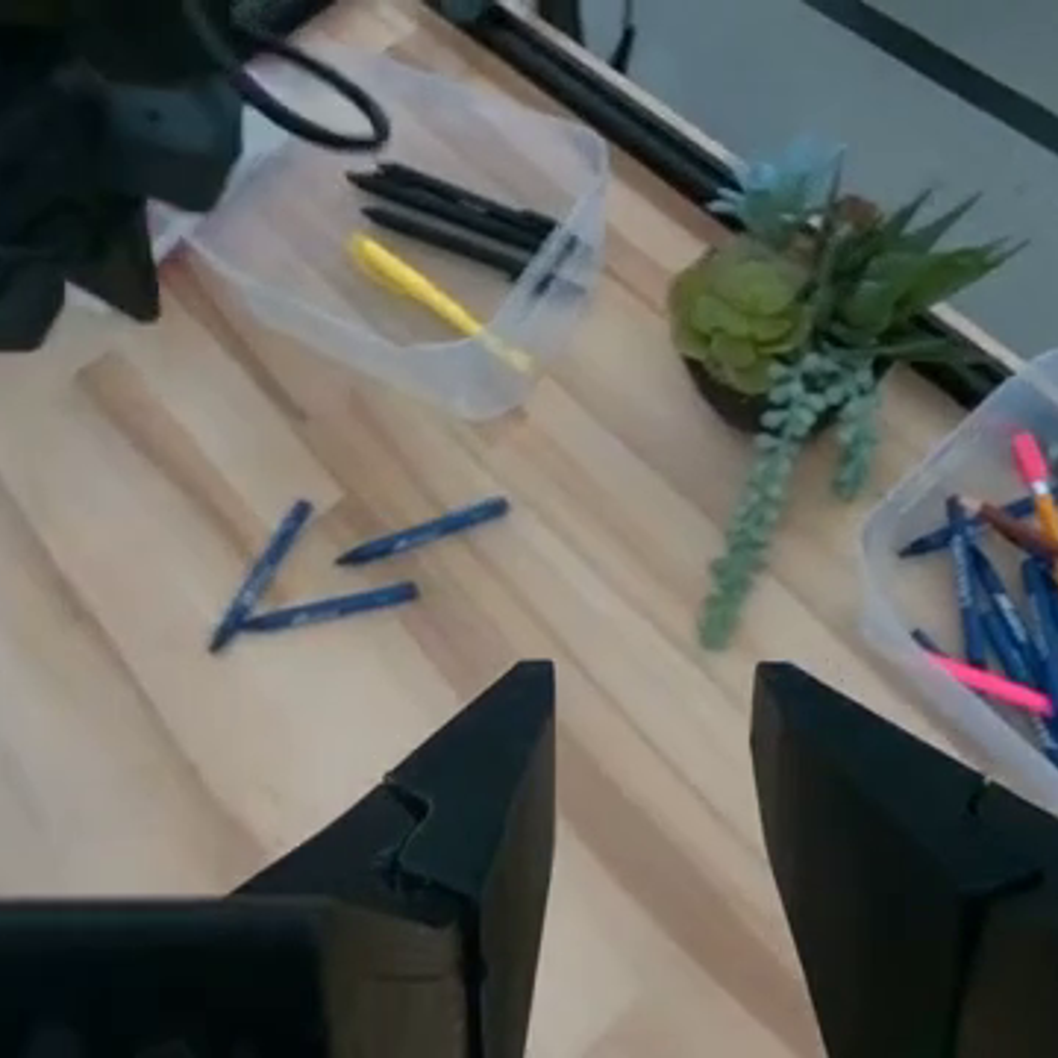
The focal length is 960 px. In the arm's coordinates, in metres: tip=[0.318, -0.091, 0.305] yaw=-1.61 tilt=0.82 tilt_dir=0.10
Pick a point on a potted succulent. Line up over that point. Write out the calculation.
Potted succulent: pixel (800, 304)
Where the gripper would land: (718, 913)
Error right in the picture ≈ 0.053 m
Error up in the picture ≈ 0.241 m
Picture right, in the arm's axes = (cos(yaw), sin(yaw)) = (cos(-1.61), sin(-1.61)) = (-0.039, -0.999)
Picture up, in the arm's axes = (-sin(yaw), cos(yaw)) = (0.999, -0.039)
Move = error right × picture right + error up × picture up = 0.053 × (-0.039, -0.999) + 0.241 × (0.999, -0.039) = (0.239, -0.062) m
Target = tip + move = (0.318, -0.091) + (0.239, -0.062) = (0.557, -0.153) m
Distance to move = √(0.239² + (-0.062)²) = 0.247 m
Lined up before moving (within 0.02 m)? 0.247 ≥ 0.02, so no
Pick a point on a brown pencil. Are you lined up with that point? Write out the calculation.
Brown pencil: pixel (1009, 527)
Where the gripper would land: (718, 913)
Error right in the picture ≈ 0.137 m
Error up in the picture ≈ 0.154 m
Picture right, in the arm's axes = (cos(yaw), sin(yaw)) = (cos(-1.61), sin(-1.61)) = (-0.039, -0.999)
Picture up, in the arm's axes = (-sin(yaw), cos(yaw)) = (0.999, -0.039)
Move = error right × picture right + error up × picture up = 0.137 × (-0.039, -0.999) + 0.154 × (0.999, -0.039) = (0.149, -0.143) m
Target = tip + move = (0.318, -0.091) + (0.149, -0.143) = (0.467, -0.234) m
Distance to move = √(0.149² + (-0.143)²) = 0.207 m
Lined up (within 0.02 m)? 0.207 ≥ 0.02, so no
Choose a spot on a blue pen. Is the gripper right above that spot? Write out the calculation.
Blue pen: pixel (486, 509)
Where the gripper would land: (718, 913)
Error right in the picture ≈ -0.101 m
Error up in the picture ≈ 0.186 m
Picture right, in the arm's axes = (cos(yaw), sin(yaw)) = (cos(-1.61), sin(-1.61)) = (-0.039, -0.999)
Picture up, in the arm's axes = (-sin(yaw), cos(yaw)) = (0.999, -0.039)
Move = error right × picture right + error up × picture up = -0.101 × (-0.039, -0.999) + 0.186 × (0.999, -0.039) = (0.190, 0.094) m
Target = tip + move = (0.318, -0.091) + (0.190, 0.094) = (0.508, 0.003) m
Distance to move = √(0.190² + 0.094²) = 0.212 m
Lined up (within 0.02 m)? 0.212 ≥ 0.02, so no
